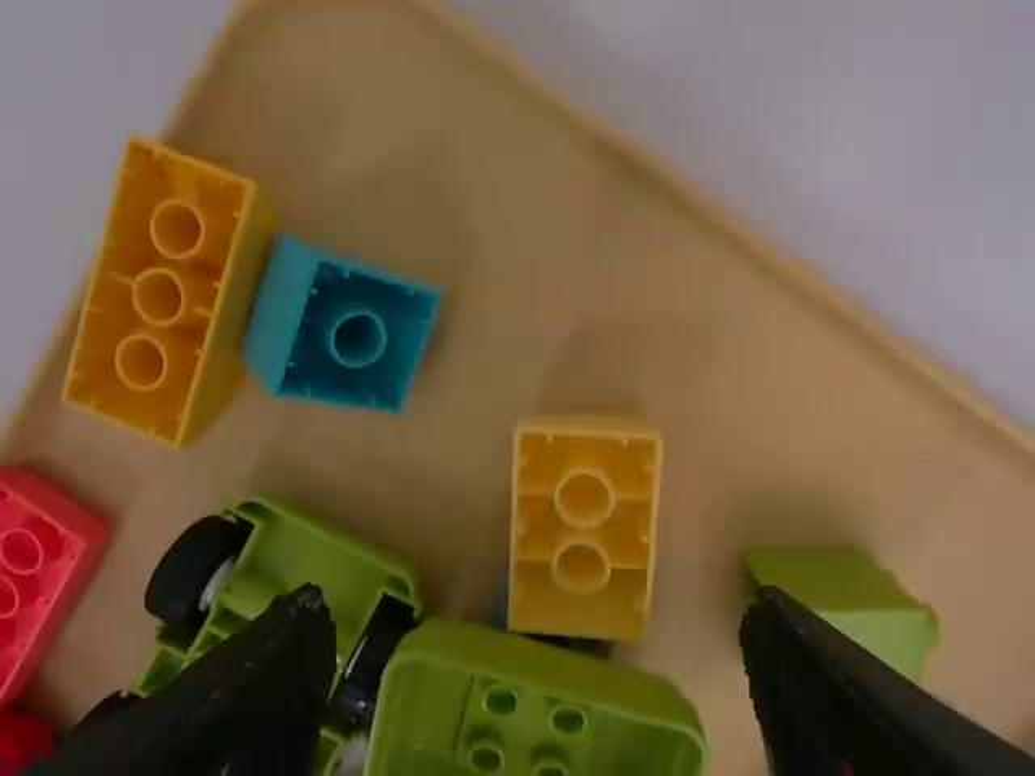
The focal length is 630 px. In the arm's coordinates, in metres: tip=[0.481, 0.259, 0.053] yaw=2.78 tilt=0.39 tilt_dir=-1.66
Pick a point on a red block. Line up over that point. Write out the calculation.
Red block: pixel (52, 540)
Spot straight below the gripper: (558, 527)
Error right in the picture: about -0.141 m
Error up in the picture: about -0.012 m
Picture right, in the arm's axes = (cos(yaw), sin(yaw)) = (cos(2.78), sin(2.78)) = (-0.935, 0.354)
Picture up, in the arm's axes = (-sin(yaw), cos(yaw)) = (-0.354, -0.935)
Move = error right * picture right + error up * picture up = -0.141 * (-0.935, 0.354) + (-0.012) * (-0.354, -0.935) = (0.136, -0.039) m
Goal = tip + move = (0.481, 0.259) + (0.136, -0.039) = (0.617, 0.220) m
Distance to move = sqrt(0.136^2 + (-0.039)^2) = 0.141 m
Lined up to begin with (within 0.02 m)? 0.141 >= 0.02, so no
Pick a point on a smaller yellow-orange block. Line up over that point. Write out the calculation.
Smaller yellow-orange block: pixel (587, 472)
Spot straight below the gripper: (558, 527)
Error right in the picture: about 0.007 m
Error up in the picture: about 0.012 m
Picture right, in the arm's axes = (cos(yaw), sin(yaw)) = (cos(2.78), sin(2.78)) = (-0.935, 0.354)
Picture up, in the arm's axes = (-sin(yaw), cos(yaw)) = (-0.354, -0.935)
Move = error right * picture right + error up * picture up = 0.007 * (-0.935, 0.354) + 0.012 * (-0.354, -0.935) = (-0.011, -0.009) m
Goal = tip + move = (0.481, 0.259) + (-0.011, -0.009) = (0.470, 0.250) m
Distance to move = sqrt((-0.011)^2 + (-0.009)^2) = 0.014 m
Lined up to begin with (within 0.02 m)? 0.014 < 0.02, so yes
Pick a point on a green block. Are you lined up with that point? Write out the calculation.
Green block: pixel (835, 581)
Spot straight below the gripper: (558, 527)
Error right in the picture: about 0.063 m
Error up in the picture: about -0.013 m
Picture right, in the arm's axes = (cos(yaw), sin(yaw)) = (cos(2.78), sin(2.78)) = (-0.935, 0.354)
Picture up, in the arm's axes = (-sin(yaw), cos(yaw)) = (-0.354, -0.935)
Move = error right * picture right + error up * picture up = 0.063 * (-0.935, 0.354) + (-0.013) * (-0.354, -0.935) = (-0.054, 0.034) m
Goal = tip + move = (0.481, 0.259) + (-0.054, 0.034) = (0.427, 0.293) m
Distance to move = sqrt((-0.054)^2 + 0.034^2) = 0.064 m
Lined up (within 0.02 m)? 0.064 >= 0.02, so no
